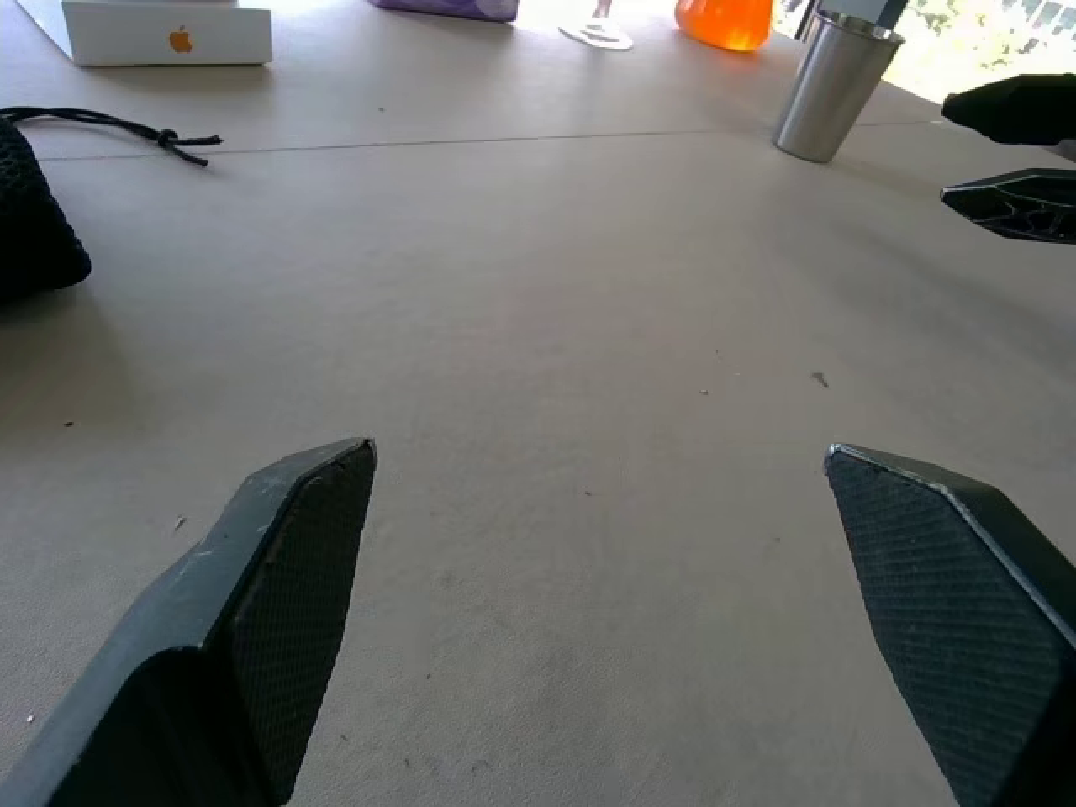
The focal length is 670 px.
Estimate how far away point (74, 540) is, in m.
0.155
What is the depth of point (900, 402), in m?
0.271
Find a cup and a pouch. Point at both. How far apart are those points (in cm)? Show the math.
Cup: pixel (833, 84), depth ≈ 44.6 cm
Pouch: pixel (26, 212), depth ≈ 19.0 cm
Difference across the image ≈ 38.3 cm
Depth difference = 44.6 - 19.0 = 25.6 cm
Total distance = √(difference across the image² + depth difference²) = √(38.3² + 25.6²) = 46.1 cm
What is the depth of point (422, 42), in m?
0.499
